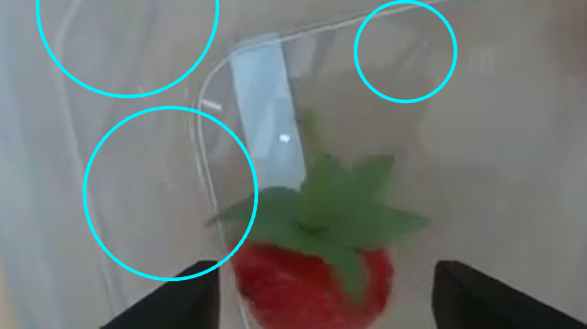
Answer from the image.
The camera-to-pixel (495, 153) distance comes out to 13 centimetres.
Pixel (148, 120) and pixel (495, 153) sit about 8 centimetres from each other.
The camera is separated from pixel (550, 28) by 12 centimetres.
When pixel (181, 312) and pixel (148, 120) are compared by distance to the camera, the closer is pixel (181, 312).
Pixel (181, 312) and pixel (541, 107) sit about 9 centimetres from each other.
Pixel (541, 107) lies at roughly 13 centimetres from the camera.
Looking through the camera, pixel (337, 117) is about 13 centimetres away.
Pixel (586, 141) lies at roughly 13 centimetres from the camera.
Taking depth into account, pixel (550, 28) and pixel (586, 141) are 3 centimetres apart.
